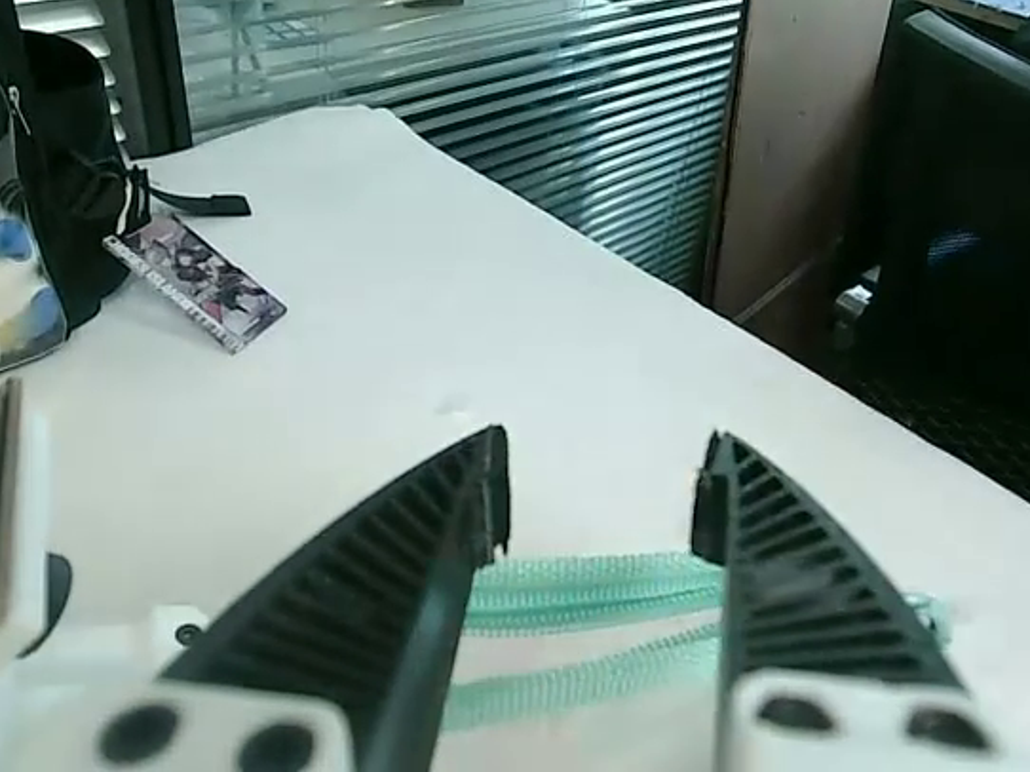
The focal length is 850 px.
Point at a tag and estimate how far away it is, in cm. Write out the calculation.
Pixel: (198, 282)
Endpoints: (139, 229), (261, 332)
Size in the image = sqrt((261 - 139)**2 + (332 - 229)**2) = 160 px
Actual size ~ 10.1 cm
Distance = focal length * actual size / size in the image = 850 * 10.1 / 160 = 53.7 cm
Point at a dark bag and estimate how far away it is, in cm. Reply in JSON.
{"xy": [16, 145], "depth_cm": 42.5}
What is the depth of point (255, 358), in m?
0.510
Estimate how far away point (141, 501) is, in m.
0.417
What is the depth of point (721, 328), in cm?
59.1
